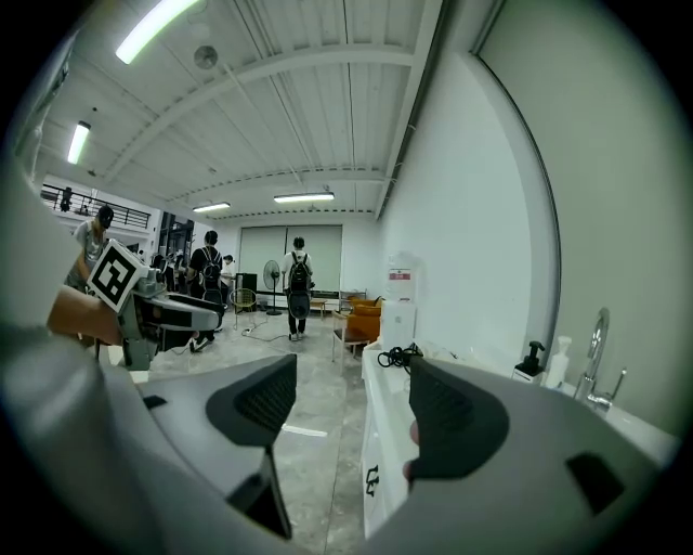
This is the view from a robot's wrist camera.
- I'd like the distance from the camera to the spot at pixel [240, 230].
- 445.7 cm
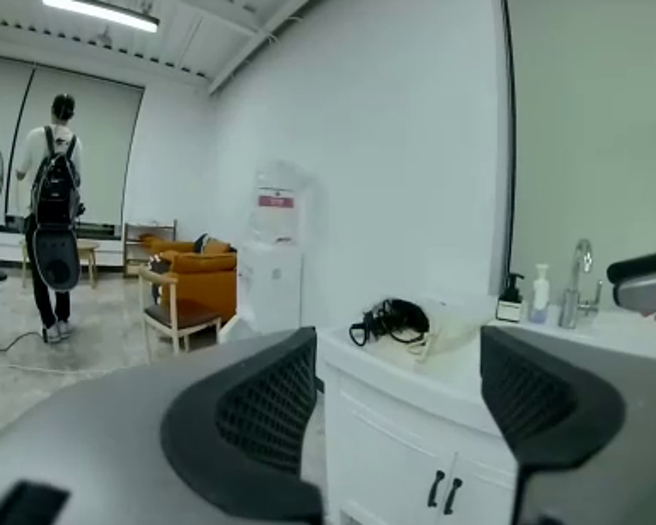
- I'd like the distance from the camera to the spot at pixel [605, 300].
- 53.4 cm
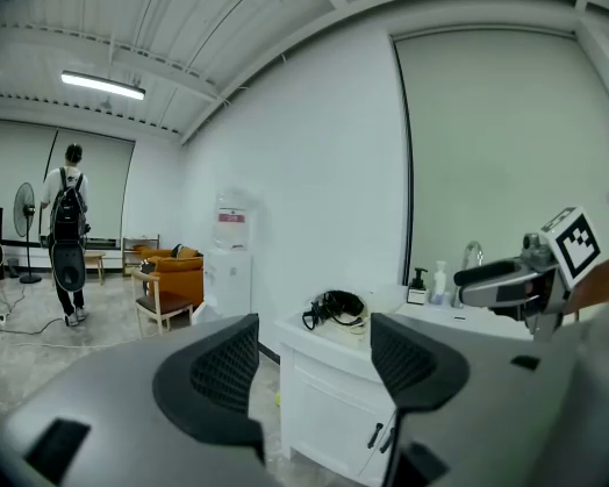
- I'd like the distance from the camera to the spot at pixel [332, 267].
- 93.5 cm
